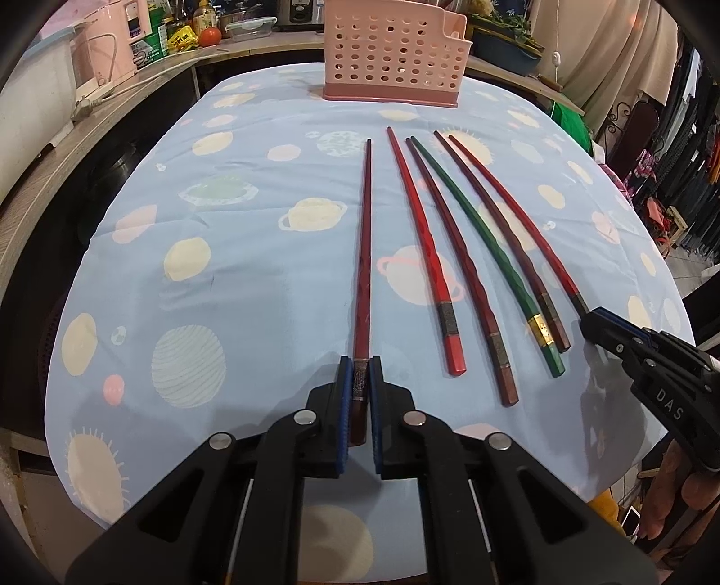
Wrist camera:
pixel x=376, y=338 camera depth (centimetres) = 13.5
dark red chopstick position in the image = x=500, y=216
